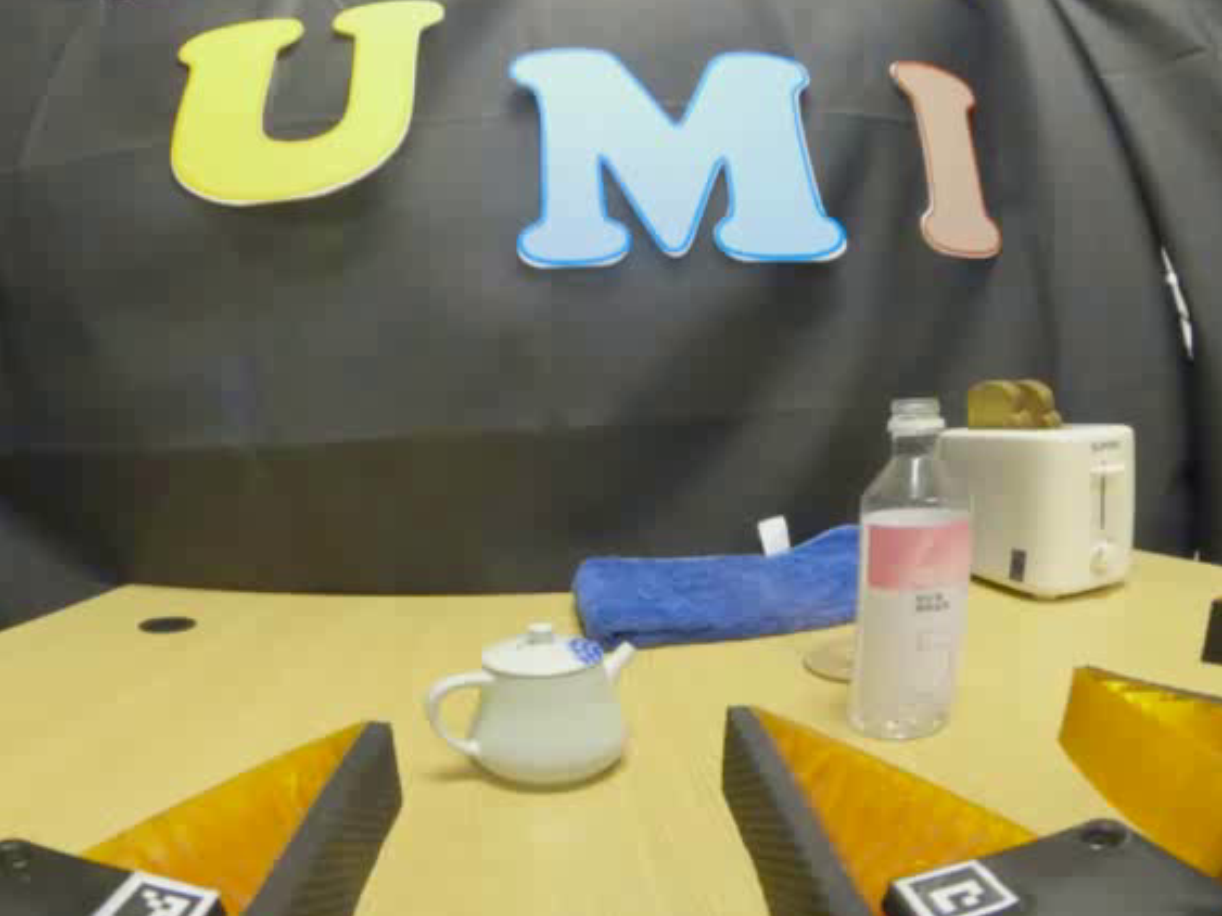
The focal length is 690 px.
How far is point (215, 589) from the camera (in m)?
0.730
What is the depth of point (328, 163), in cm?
72.4
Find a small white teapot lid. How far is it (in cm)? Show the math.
Location: (537, 654)
Opposite edges: (485, 650), (597, 650)
Size in the image = 597 - 485 = 112 px
True size: about 5.8 cm
Depth = focal length * true size / size in the image = 690 * 5.8 / 112 = 35.7 cm
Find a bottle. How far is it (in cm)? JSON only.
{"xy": [912, 502], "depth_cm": 32.1}
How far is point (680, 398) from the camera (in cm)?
74.0
